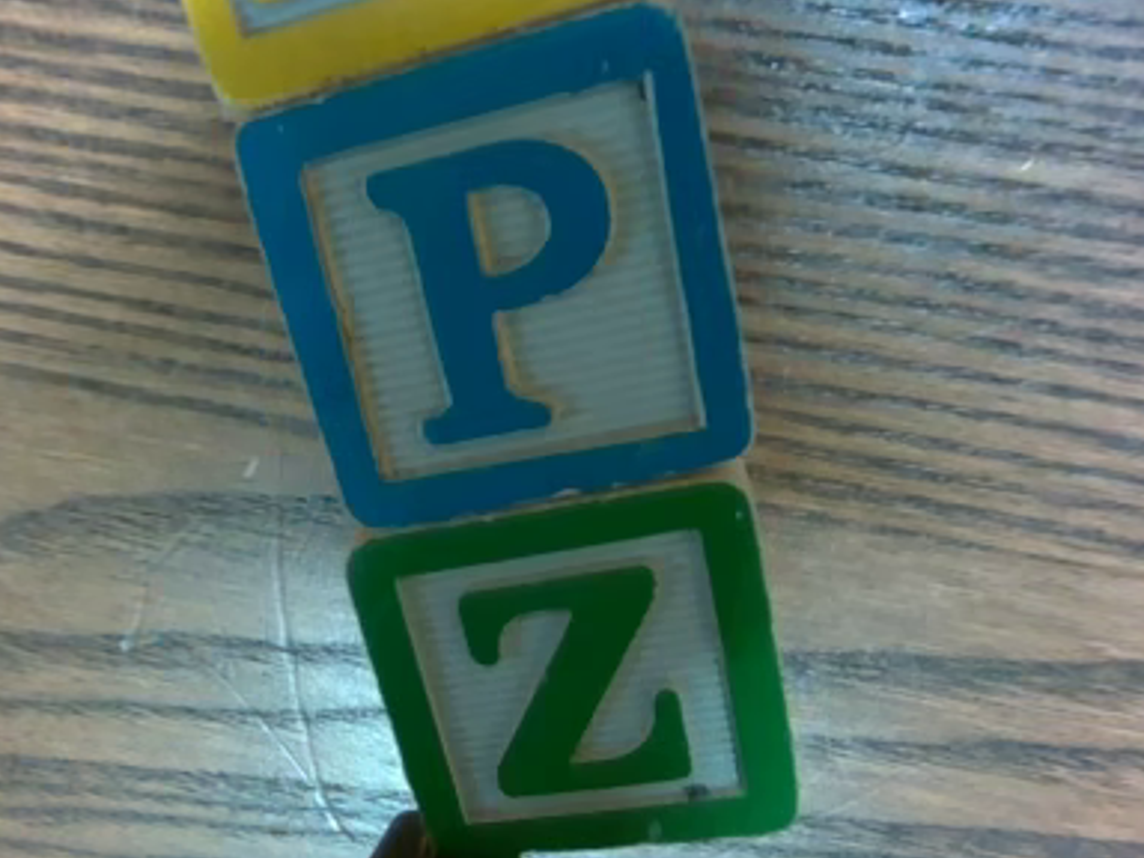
Q: For the yellow block at pixel (302, 37) to end up horizontally centred in the image, which way sideways does it need to move?
A: Right.
Q: Which horizontal direction in the frame leads the green block at pixel (564, 621) to the yellow block at pixel (302, 37)?
A: Left.
Q: In this photo, which way must the yellow block at pixel (302, 37) travel vertically to reach the green block at pixel (564, 621): up or down?
A: Down.
